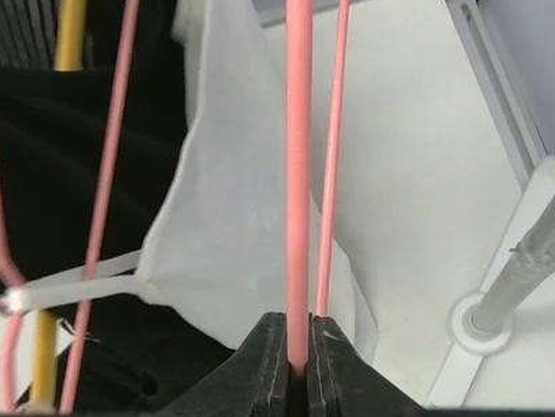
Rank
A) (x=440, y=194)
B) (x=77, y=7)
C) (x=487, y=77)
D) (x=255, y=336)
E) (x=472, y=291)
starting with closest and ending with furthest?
(x=255, y=336) < (x=77, y=7) < (x=472, y=291) < (x=440, y=194) < (x=487, y=77)

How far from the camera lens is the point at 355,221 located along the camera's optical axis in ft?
1.871

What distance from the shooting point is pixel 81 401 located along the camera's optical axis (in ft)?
1.596

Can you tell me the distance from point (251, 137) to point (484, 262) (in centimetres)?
30.7

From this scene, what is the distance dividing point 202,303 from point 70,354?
81 millimetres

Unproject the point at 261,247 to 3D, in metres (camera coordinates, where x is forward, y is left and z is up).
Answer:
(0.349, 0.010, -0.026)

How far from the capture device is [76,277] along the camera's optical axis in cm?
22.4

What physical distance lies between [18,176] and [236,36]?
17.4 cm

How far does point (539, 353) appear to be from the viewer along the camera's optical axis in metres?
0.496

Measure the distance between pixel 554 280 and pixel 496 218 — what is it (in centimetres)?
8.3

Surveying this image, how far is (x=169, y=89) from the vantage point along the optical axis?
323 millimetres

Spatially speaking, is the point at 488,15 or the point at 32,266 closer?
the point at 32,266

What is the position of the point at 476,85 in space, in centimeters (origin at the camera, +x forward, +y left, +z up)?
(60.7, -22.4, 13.8)

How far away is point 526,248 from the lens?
10.97 inches

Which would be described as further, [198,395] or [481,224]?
[481,224]

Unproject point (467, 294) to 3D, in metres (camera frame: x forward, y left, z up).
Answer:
(0.513, -0.186, -0.083)

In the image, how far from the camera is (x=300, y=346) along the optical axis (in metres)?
0.106

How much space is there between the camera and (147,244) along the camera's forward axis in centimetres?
25.7

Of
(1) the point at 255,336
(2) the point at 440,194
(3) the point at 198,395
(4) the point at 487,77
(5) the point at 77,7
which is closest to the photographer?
(3) the point at 198,395

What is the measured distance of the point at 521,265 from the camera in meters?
0.293

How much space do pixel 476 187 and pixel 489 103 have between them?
0.345 ft

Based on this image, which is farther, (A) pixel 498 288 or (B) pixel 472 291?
(B) pixel 472 291

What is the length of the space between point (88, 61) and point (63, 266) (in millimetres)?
113
